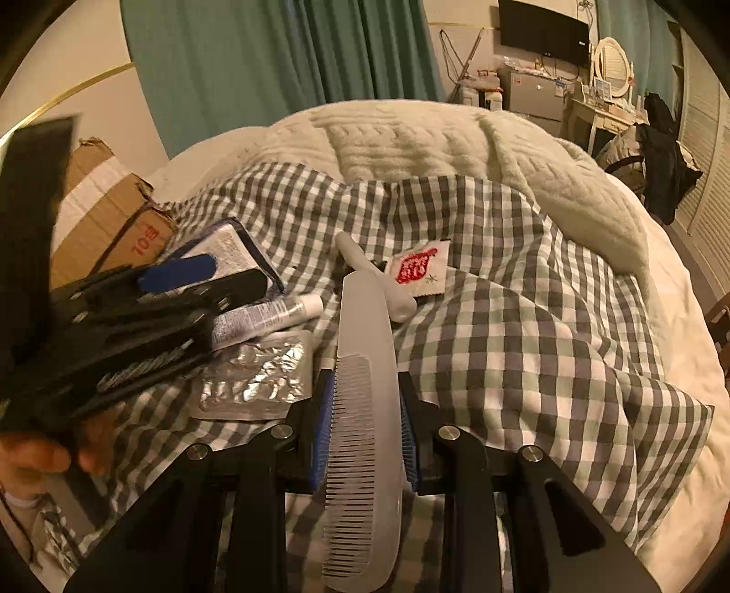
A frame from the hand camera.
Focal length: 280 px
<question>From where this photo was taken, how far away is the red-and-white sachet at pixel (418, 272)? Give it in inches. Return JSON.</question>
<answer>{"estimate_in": 8.9}</answer>
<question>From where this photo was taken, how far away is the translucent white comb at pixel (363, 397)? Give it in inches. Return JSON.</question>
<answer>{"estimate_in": 4.3}</answer>
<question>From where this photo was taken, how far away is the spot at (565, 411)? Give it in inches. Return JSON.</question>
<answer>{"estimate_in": 4.1}</answer>
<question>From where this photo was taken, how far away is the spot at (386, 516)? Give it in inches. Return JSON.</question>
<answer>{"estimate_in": 2.9}</answer>
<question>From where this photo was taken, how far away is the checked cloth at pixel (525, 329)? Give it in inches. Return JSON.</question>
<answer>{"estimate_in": 5.3}</answer>
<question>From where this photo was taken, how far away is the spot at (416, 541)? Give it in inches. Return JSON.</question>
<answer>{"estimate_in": 3.4}</answer>
